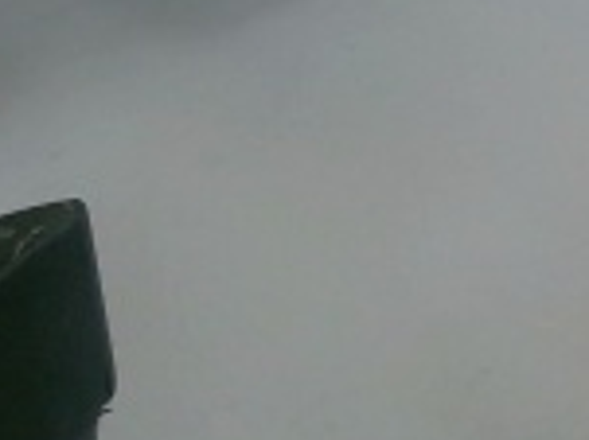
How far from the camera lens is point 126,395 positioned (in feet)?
0.756

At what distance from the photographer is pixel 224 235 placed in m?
0.266

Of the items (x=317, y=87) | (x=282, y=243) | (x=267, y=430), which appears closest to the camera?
(x=267, y=430)

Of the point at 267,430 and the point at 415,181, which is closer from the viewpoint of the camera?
the point at 267,430

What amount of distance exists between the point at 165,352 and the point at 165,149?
9.4 centimetres

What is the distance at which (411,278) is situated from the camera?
23.0 cm

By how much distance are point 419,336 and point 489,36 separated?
0.459 ft

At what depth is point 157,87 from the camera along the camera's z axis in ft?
1.117

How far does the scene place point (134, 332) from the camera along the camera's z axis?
24.7 cm

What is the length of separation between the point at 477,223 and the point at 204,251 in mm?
82

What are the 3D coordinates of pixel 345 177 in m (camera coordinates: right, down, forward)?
(0.017, -0.013, 0.270)

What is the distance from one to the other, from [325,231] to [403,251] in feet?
0.088

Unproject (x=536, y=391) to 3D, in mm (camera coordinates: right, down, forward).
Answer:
(57, 40, 193)

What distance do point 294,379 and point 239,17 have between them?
0.637 ft

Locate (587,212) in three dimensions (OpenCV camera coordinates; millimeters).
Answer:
(82, -2, 229)

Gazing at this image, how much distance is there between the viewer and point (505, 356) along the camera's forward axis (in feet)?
0.664

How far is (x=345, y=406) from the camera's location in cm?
20.6

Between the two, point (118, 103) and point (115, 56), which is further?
point (115, 56)

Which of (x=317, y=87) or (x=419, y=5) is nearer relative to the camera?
(x=317, y=87)

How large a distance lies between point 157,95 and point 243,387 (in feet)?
0.495

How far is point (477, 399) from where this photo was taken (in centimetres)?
19.6

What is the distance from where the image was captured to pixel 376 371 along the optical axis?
8.32 inches

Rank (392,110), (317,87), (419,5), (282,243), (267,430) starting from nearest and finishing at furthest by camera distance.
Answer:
1. (267,430)
2. (282,243)
3. (392,110)
4. (317,87)
5. (419,5)
